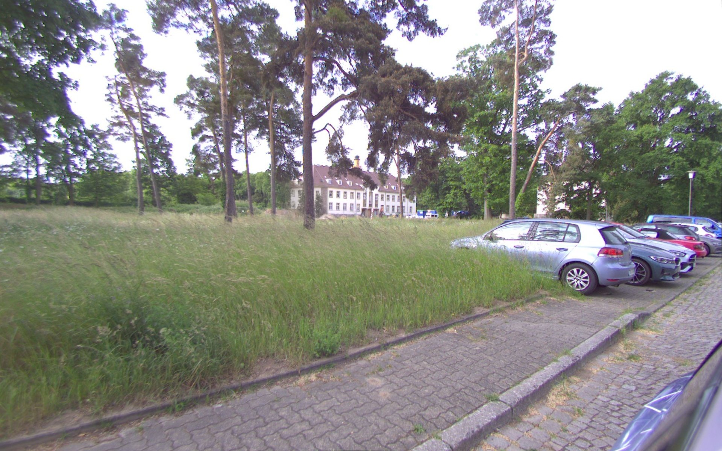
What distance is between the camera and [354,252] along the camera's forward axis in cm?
576

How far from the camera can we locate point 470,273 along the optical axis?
6.19m

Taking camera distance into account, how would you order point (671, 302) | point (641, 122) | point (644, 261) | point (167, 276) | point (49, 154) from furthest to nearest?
point (49, 154), point (641, 122), point (644, 261), point (671, 302), point (167, 276)

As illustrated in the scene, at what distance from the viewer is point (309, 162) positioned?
14.9 m

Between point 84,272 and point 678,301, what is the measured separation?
9.36 metres

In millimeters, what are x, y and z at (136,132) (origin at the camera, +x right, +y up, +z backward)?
(-27929, 10886, -47413)

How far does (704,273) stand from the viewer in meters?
11.0

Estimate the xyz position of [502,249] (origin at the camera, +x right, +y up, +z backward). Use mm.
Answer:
(2926, -552, -7483)

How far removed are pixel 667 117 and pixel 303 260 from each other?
84.7 meters

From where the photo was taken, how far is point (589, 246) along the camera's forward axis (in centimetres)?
737

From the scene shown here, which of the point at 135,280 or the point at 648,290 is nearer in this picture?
the point at 135,280

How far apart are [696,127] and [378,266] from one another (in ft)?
270

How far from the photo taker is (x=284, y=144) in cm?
5459

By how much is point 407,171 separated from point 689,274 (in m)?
8.90

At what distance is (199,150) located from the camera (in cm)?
5283

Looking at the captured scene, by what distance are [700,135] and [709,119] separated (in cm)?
327

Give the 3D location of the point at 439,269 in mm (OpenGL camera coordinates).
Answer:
(1319, -731, -5897)

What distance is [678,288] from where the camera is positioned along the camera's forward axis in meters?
8.44

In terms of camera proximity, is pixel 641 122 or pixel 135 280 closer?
pixel 135 280

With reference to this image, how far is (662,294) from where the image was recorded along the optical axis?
763 centimetres

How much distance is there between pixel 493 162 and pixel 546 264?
50234mm

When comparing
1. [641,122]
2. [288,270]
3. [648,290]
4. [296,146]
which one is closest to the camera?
[288,270]

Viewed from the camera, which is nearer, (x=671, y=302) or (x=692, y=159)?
(x=671, y=302)
